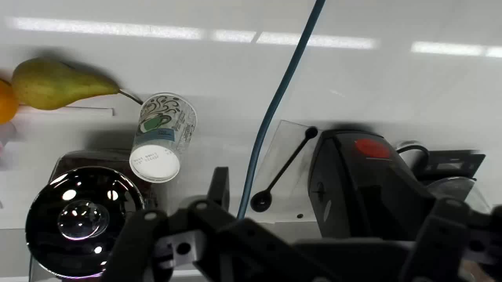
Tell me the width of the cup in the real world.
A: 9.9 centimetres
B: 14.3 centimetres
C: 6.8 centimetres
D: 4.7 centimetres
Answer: C
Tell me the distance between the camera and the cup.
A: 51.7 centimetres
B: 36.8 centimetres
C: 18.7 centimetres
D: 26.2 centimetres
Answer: B
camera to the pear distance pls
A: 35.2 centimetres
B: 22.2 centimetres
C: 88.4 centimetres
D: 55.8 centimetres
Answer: A
